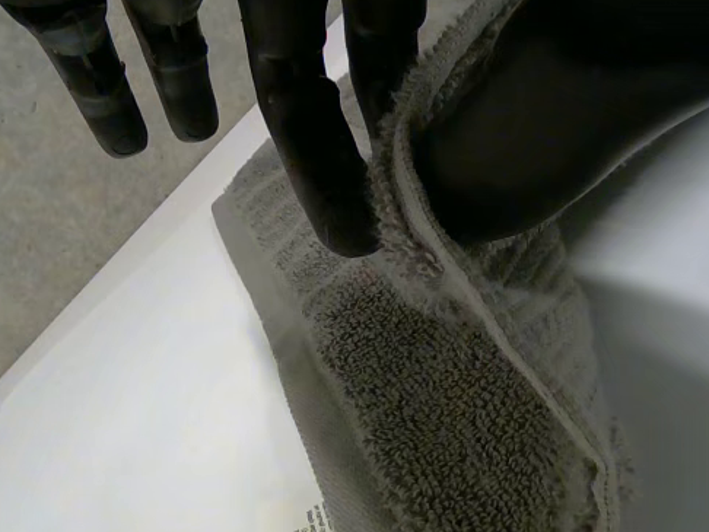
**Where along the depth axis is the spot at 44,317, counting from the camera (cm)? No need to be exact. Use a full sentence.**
The depth of the spot at 44,317 is 63 cm.

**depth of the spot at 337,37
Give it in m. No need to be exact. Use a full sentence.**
The spot at 337,37 has a depth from the camera of 0.62 m.

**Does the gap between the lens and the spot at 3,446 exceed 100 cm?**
no

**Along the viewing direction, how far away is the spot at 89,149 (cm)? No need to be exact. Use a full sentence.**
From where the picture was taken, the spot at 89,149 is about 61 cm away.

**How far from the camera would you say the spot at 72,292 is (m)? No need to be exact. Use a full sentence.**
The camera sees the spot at 72,292 at a depth of 0.63 m.

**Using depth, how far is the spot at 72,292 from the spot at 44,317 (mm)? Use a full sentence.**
The segment joining the spot at 72,292 and the spot at 44,317 has a length of 39 mm.

